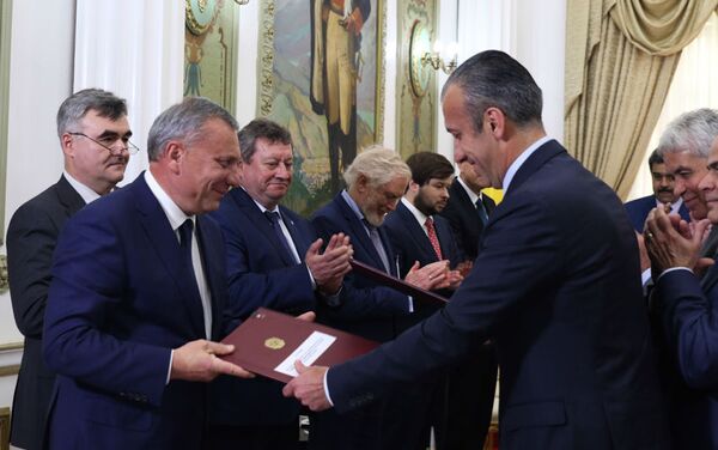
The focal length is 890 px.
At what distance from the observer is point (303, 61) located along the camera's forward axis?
681cm

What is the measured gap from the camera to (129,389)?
2.61 m

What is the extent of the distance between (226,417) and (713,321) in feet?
6.26

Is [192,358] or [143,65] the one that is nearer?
[192,358]

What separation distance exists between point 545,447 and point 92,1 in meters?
3.63

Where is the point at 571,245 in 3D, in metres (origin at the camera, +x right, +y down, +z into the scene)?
(0.58, 0.06, 2.43)

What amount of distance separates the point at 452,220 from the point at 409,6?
3.16 meters

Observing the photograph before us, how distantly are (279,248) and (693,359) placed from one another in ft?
6.75

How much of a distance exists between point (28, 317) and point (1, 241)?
1.41 m

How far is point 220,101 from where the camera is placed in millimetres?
6012

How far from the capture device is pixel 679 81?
10117 millimetres

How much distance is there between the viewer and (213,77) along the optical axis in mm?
5934

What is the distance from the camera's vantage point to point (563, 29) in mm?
10102

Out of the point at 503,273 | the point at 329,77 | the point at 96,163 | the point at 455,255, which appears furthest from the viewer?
the point at 329,77

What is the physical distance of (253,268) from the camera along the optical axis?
3951 mm

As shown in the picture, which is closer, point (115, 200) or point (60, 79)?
point (115, 200)

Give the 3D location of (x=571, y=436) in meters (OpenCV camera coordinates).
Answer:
(0.57, 0.57, 2.41)

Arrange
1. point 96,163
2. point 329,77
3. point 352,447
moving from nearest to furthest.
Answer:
point 96,163, point 352,447, point 329,77

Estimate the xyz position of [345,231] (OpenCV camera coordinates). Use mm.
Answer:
(-73, 35, 4746)

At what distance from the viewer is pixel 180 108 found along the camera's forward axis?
3.01 m

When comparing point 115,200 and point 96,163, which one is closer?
point 115,200

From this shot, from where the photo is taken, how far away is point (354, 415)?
4.62 metres

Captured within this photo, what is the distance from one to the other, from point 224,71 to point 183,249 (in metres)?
3.36
